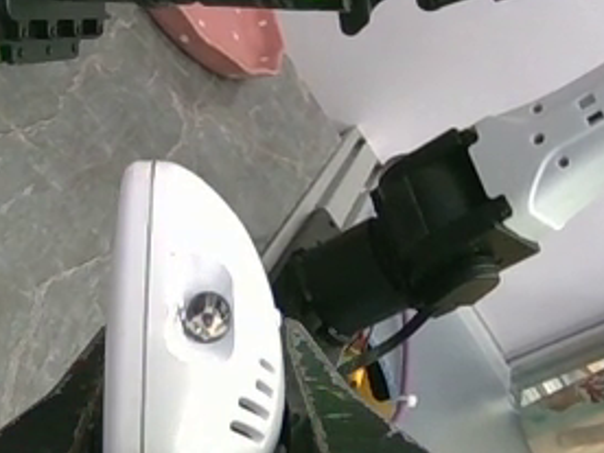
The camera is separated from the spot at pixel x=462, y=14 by 78 cm.
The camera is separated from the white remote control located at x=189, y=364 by 8 cm.
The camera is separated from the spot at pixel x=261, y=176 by 61 cm.
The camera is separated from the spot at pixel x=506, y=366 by 88 cm.
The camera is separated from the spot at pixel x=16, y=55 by 28 cm.
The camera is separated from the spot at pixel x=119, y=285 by 9 cm.
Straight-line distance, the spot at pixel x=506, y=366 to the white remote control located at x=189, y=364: 83 cm.
